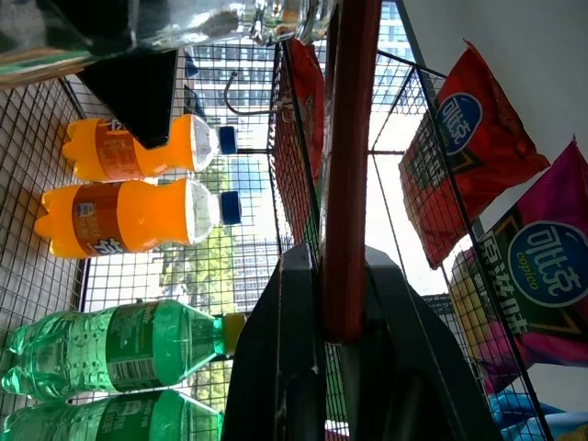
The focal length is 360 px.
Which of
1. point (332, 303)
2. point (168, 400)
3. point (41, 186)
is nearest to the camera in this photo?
point (332, 303)

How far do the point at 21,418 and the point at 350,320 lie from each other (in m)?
0.27

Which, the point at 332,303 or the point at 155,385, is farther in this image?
the point at 155,385

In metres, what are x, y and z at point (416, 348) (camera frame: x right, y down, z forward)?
(0.021, 0.022, 0.061)

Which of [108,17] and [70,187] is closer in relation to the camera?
[108,17]

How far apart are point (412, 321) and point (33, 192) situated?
13.04 inches

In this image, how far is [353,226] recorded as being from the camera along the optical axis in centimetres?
6.4

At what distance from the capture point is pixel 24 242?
28.6 cm

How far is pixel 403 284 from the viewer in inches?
2.90

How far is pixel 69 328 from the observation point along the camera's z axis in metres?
0.25

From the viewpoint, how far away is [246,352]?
6.2cm

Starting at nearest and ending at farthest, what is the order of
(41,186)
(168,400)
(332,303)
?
(332,303), (168,400), (41,186)

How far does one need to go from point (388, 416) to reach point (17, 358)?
0.934 feet

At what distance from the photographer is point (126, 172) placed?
355 mm

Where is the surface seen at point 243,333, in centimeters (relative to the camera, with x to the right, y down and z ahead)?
(-0.8, 2.0, 6.5)

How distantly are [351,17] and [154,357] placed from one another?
9.45 inches

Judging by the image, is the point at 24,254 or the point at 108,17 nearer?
the point at 108,17

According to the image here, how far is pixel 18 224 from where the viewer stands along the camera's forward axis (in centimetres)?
27.5

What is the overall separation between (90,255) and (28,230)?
0.165 feet

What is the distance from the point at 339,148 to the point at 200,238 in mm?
274

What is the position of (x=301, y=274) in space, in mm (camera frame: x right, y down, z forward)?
(2, 11, 77)

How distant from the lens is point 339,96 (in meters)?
0.07

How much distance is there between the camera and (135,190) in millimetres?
314
